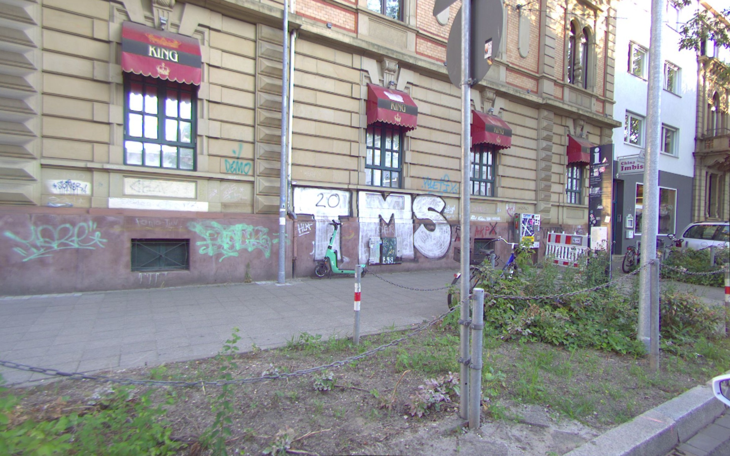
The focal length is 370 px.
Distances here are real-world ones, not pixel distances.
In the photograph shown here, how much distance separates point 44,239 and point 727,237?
18595 millimetres

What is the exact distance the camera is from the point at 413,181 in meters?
9.64

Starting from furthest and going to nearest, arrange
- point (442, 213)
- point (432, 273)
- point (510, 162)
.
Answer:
point (510, 162) > point (442, 213) > point (432, 273)

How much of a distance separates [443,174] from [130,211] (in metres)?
7.30

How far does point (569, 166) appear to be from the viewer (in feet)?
44.4

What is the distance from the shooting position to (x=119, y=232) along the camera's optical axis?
616 cm

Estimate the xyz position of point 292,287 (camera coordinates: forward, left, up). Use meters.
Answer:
(6.83, 1.37, -0.99)

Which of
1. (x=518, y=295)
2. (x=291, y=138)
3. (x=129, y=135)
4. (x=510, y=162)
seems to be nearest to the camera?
(x=518, y=295)

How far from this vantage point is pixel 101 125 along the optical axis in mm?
6138

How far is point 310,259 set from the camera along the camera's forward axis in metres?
8.11

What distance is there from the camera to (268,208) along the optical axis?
24.7 ft

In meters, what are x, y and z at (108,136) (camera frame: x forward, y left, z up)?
(6.19, 4.29, 1.50)

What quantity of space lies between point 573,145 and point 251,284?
1163cm

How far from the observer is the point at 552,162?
12.8 m

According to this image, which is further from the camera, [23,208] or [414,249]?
[414,249]

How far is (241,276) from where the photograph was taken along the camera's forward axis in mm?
7221

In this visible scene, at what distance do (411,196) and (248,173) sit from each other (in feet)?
13.8

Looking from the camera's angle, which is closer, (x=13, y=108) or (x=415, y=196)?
(x=13, y=108)

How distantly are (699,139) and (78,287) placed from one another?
1017 inches

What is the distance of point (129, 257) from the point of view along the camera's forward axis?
6406 millimetres

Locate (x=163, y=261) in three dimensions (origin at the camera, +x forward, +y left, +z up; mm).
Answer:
(6660, 3633, -531)

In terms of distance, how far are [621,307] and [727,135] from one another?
20889mm

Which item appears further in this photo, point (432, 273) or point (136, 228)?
point (432, 273)
